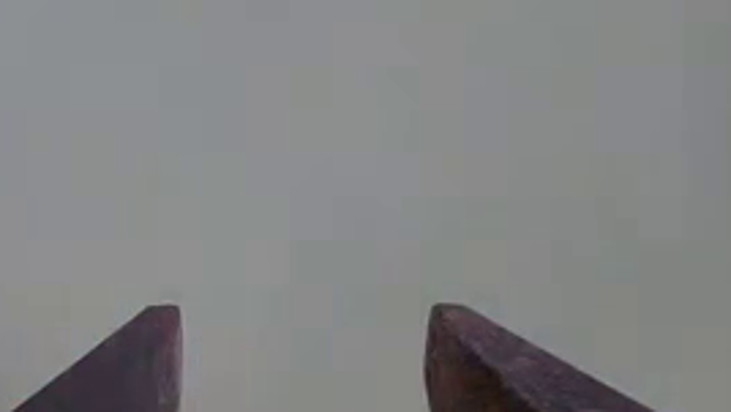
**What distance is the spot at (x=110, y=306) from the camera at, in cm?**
about 20 cm

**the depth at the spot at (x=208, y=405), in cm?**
about 20 cm

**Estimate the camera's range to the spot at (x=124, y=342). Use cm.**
about 9 cm

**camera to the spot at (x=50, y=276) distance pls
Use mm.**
about 207 mm

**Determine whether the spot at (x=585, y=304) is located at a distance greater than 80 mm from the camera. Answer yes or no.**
yes

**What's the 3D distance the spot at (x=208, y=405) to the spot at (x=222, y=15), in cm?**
about 9 cm

